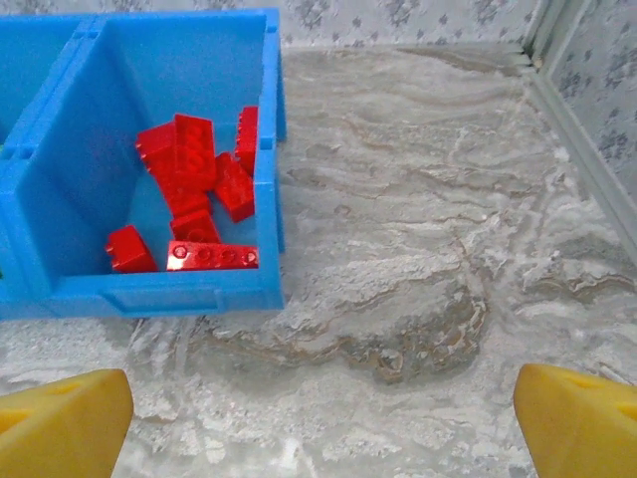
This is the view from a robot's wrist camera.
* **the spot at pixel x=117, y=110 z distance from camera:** 0.33 meters
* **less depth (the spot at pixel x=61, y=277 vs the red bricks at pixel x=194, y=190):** The spot at pixel x=61, y=277
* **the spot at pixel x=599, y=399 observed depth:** 0.07 meters
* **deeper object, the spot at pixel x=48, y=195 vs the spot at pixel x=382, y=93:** The spot at pixel x=382, y=93
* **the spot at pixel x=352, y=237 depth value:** 0.33 meters
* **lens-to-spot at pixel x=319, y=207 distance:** 0.35 meters
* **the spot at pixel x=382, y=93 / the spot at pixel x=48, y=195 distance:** 0.35 meters
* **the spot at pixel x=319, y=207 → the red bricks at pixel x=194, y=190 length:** 0.11 meters
